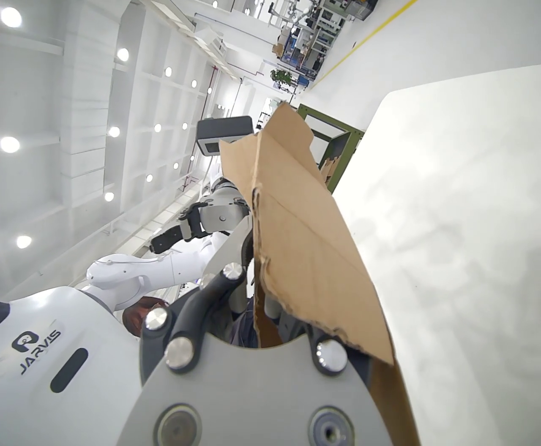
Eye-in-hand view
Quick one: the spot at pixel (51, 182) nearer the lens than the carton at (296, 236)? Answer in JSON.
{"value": false}
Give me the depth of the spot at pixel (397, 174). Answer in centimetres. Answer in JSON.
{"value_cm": 38.7}
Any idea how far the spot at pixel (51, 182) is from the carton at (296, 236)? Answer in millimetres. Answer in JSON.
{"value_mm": 5546}
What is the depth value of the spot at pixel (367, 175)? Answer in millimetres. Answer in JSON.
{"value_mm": 489}
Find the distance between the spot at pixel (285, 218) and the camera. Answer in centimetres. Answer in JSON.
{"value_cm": 8.1}
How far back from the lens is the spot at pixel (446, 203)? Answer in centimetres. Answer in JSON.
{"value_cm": 26.9}
